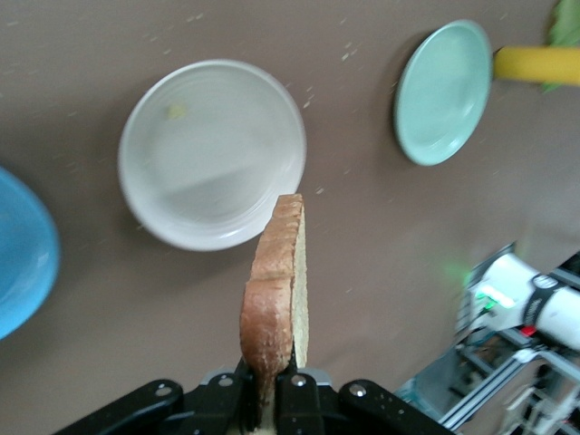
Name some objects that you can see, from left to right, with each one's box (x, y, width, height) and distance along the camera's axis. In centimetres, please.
1. blue plate: [0, 168, 60, 171], 30.5 cm
2. white plate: [119, 60, 187, 191], 36.8 cm
3. mint green plate: [394, 20, 98, 146], 52.2 cm
4. yellow cylinder: [494, 46, 86, 39], 48.4 cm

